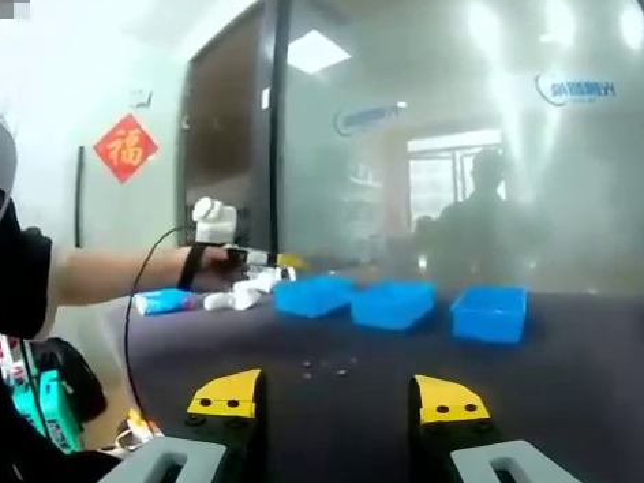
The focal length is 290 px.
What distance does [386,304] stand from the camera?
1.536ft

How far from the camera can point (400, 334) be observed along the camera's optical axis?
437 millimetres

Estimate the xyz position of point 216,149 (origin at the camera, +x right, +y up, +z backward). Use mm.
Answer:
(-605, 518, -1509)

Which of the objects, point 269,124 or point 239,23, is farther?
point 239,23

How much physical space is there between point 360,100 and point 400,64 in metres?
0.176

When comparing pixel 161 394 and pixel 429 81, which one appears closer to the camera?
pixel 161 394

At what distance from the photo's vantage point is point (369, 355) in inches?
14.60

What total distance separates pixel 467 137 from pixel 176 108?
71.12 inches

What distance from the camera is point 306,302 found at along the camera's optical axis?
0.573m

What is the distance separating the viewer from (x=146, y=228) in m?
1.577

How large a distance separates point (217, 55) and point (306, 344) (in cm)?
184.4

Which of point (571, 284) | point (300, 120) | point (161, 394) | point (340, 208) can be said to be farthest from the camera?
point (300, 120)

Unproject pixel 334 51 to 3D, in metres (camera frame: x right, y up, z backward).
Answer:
(0.035, 0.694, -0.891)

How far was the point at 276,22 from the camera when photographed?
1033mm

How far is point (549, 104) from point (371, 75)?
0.548 m

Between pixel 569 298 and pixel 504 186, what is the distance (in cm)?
32.2

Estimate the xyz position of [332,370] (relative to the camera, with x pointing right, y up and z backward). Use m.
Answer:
(0.011, -0.160, -0.335)

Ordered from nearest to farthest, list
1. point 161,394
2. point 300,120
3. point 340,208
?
point 161,394 < point 340,208 < point 300,120

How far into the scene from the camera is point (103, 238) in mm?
1374

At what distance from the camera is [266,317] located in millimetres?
571

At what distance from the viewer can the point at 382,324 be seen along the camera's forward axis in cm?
47.7

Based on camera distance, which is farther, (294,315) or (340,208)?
(340,208)

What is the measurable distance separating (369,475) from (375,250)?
732 mm
